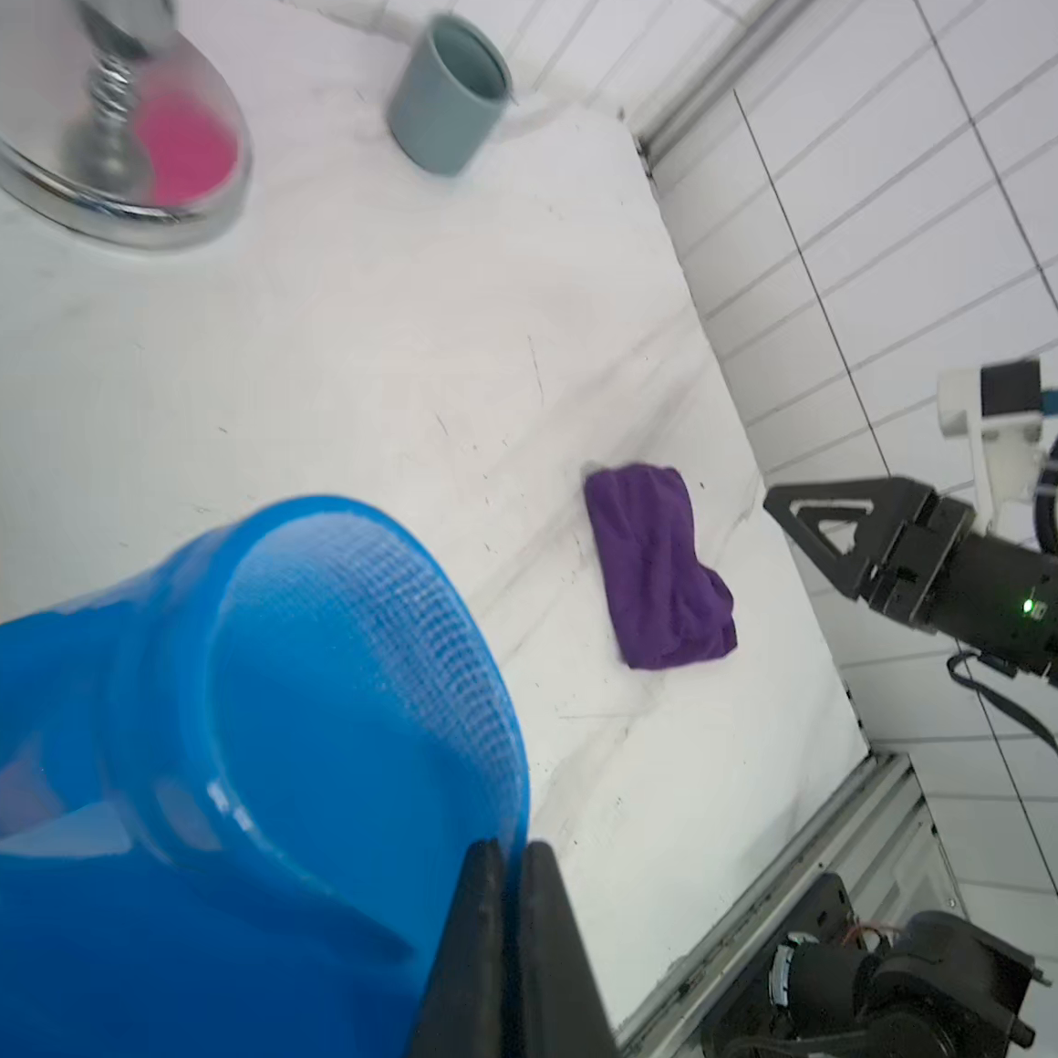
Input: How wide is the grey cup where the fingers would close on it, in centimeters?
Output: About 7.3 cm.
